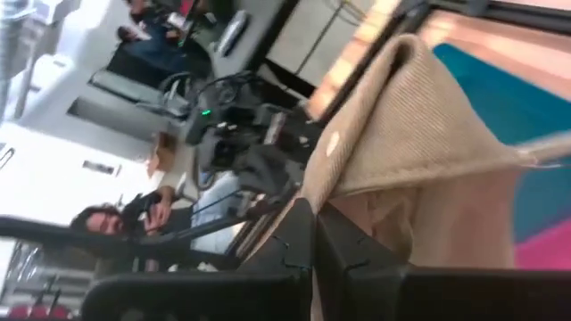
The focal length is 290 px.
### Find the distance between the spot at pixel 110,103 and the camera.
I'd estimate 176.3 inches.

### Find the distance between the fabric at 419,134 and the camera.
I'd estimate 3.9 inches.

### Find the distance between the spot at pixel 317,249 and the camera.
I'd estimate 3.4 inches.

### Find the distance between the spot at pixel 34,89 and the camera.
I'd estimate 162.4 inches.

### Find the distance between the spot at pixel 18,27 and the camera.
I'd estimate 143.4 inches.

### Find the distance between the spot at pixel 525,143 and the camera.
I'd estimate 13.0 inches.

